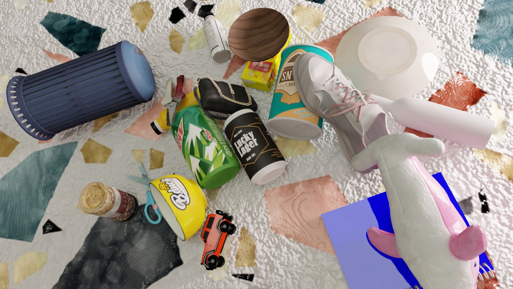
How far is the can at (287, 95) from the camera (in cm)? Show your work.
Edges: (309, 44), (292, 139)
Actual size ≈ 17.4 cm
Size in the image = √((309 − 292)² + (139 − 44)²) = 97 px
Focal length ≈ 370 px
Depth = focal length × actual size ÷ size in the image = 370 × 17.4 ÷ 97 = 66.4 cm
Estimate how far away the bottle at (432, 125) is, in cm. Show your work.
Edges: (371, 97), (491, 135)
Actual size ≈ 21.4 cm
Size in the image = √((491 − 371)² + (135 − 97)²) = 126 px
Depth = focal length × actual size ÷ size in the image = 370 × 21.4 ÷ 126 = 62.8 cm
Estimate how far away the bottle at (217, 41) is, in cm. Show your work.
Edges: (207, 13), (224, 62)
Actual size ≈ 11.0 cm
Size in the image = √((224 − 207)² + (62 − 13)²) = 52 px
Depth = focal length × actual size ÷ size in the image = 370 × 11.0 ÷ 52 = 78.3 cm
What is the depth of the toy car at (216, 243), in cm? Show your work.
Edges: (226, 212), (206, 269)
Actual size ≈ 10.4 cm
Size in the image = √((226 − 206)² + (269 − 212)²) = 60 px
Depth = focal length × actual size ÷ size in the image = 370 × 10.4 ÷ 60 = 64.1 cm
